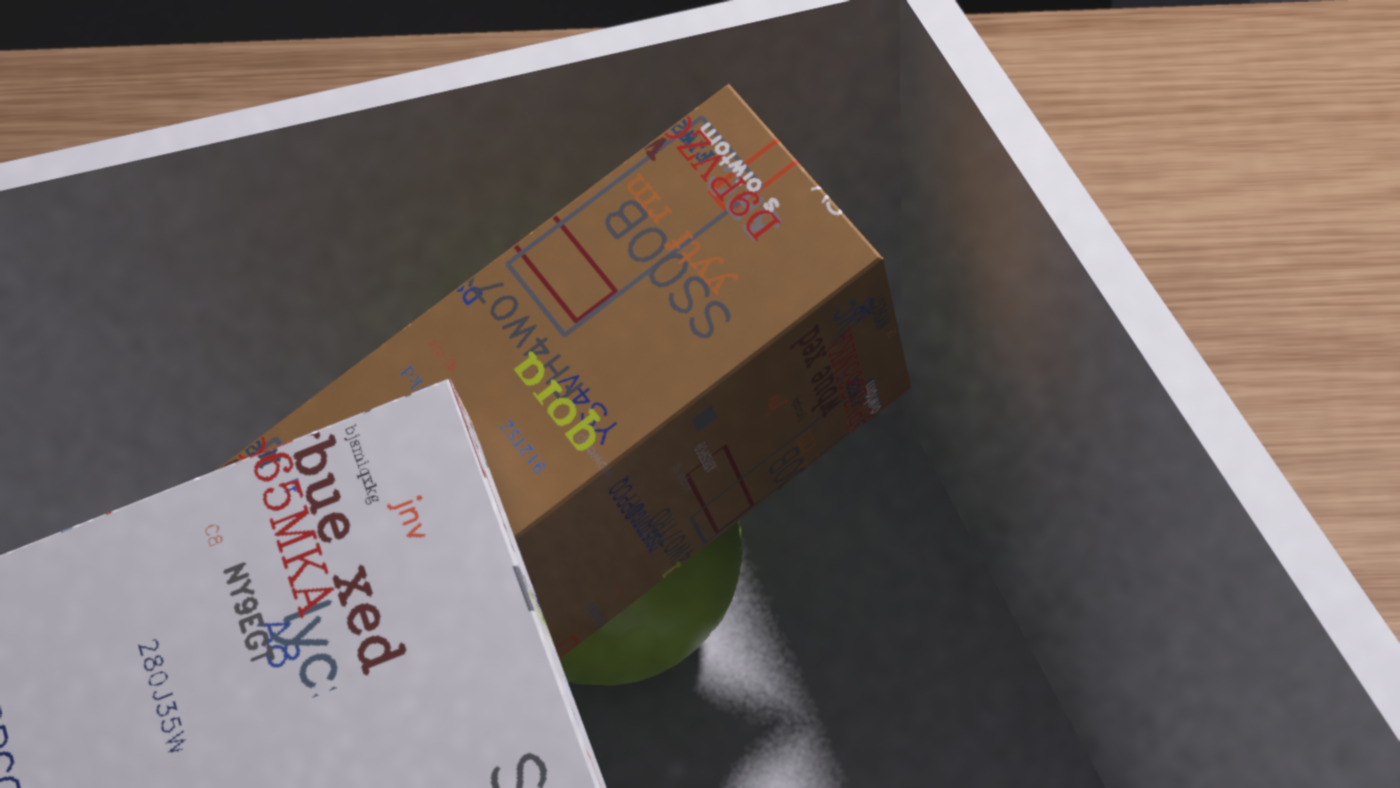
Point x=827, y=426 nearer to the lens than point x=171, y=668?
No
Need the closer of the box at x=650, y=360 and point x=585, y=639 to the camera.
The box at x=650, y=360
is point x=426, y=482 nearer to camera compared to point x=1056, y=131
Yes
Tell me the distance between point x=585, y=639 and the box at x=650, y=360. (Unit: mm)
127 mm
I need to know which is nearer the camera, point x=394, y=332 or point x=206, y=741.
Point x=206, y=741
